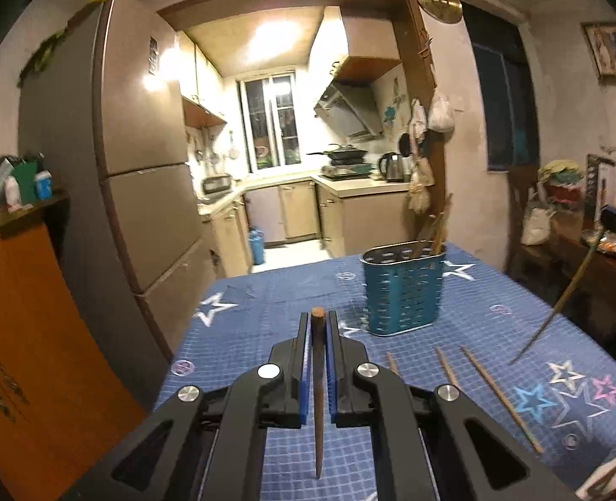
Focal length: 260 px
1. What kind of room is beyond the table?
It is a kitchen with cabinets, a counter and a window.
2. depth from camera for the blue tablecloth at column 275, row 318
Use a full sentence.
The distance between the lens and the blue tablecloth at column 275, row 318 is 53 centimetres.
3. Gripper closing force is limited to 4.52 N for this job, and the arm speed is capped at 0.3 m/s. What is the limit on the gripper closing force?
4.52 N
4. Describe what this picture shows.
A gripper holds a thin wooden stick upright over a table with a blue patterned cloth, where more sticks lie near a perforated holder, with a tall fridge and a kitchen behind.
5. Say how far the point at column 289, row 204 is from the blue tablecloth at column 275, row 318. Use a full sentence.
A straight line from the point at column 289, row 204 to the blue tablecloth at column 275, row 318 would be 253 centimetres long.
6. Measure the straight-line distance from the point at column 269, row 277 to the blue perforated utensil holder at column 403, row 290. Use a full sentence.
The distance separating the point at column 269, row 277 and the blue perforated utensil holder at column 403, row 290 is roughly 42 centimetres.
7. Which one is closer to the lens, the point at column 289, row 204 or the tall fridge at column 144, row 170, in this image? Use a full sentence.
In the comparison between the point at column 289, row 204 and the tall fridge at column 144, row 170, the closer to the camera is the tall fridge at column 144, row 170.
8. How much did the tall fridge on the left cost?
The photo can't show what the fridge cost.
